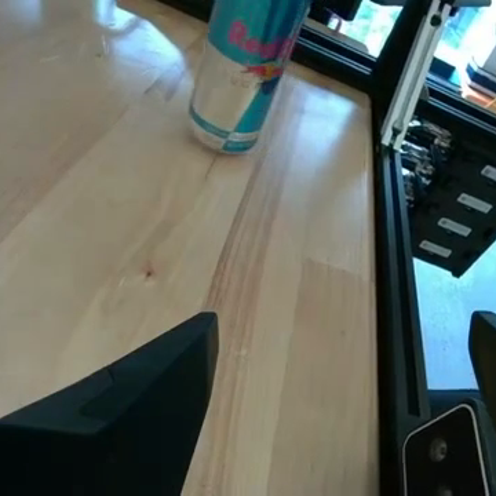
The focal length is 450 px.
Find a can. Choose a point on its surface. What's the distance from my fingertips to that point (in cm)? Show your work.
Where the fingertips would meet: pixel (338, 331), depth ≈ 11.0 cm
Can: pixel (255, 26), depth ≈ 24.7 cm
Forward = object depth − fingertip depth = 24.7 − 11.0 = 13.7 cm
Right of the fingertips ≈ -3.3 cm
Down from the fingertips ≈ -14.5 cm
Distance = √(forward² + right² + down²) = √(13.7² + (-3.3)² + (-14.5)²) = 20.2 cm
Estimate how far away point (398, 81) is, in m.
0.458
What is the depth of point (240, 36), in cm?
25.1
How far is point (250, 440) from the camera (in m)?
0.180
